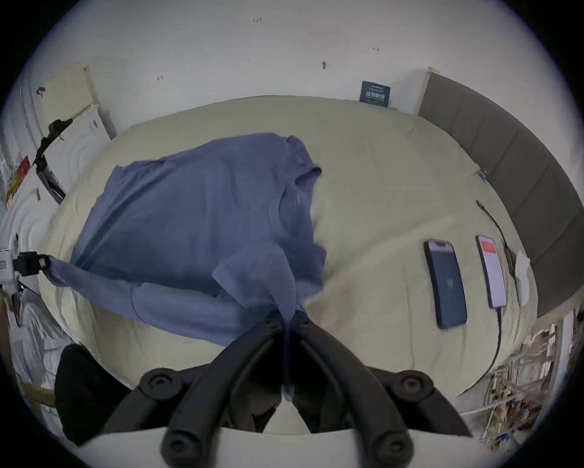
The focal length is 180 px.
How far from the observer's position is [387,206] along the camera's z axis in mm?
291

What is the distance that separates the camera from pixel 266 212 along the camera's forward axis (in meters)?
0.28

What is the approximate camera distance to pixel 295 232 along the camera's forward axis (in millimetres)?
260

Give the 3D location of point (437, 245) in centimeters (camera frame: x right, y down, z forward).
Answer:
(25.5, 2.0, 24.3)

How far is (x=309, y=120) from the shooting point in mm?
498

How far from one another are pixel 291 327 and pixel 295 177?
0.909ft

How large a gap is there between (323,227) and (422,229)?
7.39 inches

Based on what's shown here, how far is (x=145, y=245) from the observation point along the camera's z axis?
238 millimetres

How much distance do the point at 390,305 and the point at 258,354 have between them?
209 mm

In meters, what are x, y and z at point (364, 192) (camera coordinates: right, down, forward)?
(0.136, -0.078, 0.308)

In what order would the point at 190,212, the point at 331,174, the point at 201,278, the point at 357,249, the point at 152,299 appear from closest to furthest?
the point at 152,299 < the point at 201,278 < the point at 357,249 < the point at 190,212 < the point at 331,174

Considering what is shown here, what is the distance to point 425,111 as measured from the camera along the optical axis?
0.63m

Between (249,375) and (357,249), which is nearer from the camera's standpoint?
(249,375)

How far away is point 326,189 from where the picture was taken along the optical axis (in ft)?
1.02

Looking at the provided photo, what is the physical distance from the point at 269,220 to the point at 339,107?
0.67m

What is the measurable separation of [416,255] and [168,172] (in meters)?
0.54

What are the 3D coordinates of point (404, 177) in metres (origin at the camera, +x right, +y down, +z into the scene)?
(0.255, -0.129, 0.336)

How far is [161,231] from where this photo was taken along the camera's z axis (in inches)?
9.99

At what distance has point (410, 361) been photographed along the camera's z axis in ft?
0.52

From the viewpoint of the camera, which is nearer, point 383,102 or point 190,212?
point 190,212

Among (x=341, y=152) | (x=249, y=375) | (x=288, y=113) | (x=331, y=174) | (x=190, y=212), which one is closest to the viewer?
(x=249, y=375)

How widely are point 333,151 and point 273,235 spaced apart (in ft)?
0.87
